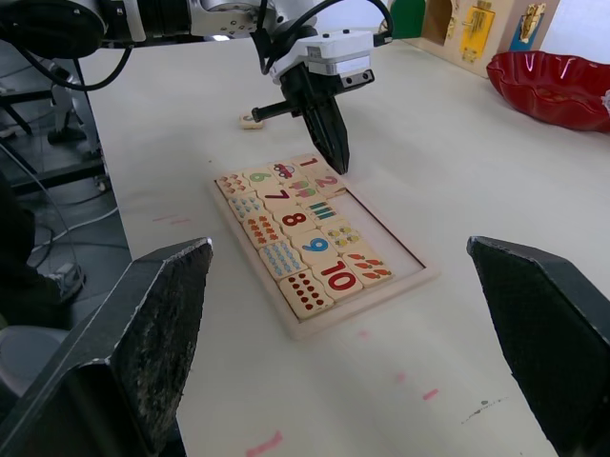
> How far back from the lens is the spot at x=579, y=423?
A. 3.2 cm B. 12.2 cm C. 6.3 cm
C
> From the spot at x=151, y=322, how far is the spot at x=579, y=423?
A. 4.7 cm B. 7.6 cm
B
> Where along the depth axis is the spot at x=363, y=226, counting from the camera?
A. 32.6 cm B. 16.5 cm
A
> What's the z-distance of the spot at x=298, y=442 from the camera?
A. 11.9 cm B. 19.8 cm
B
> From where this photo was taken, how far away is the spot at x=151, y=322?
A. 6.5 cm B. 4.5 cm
A
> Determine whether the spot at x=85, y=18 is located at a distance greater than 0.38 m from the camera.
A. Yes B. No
B
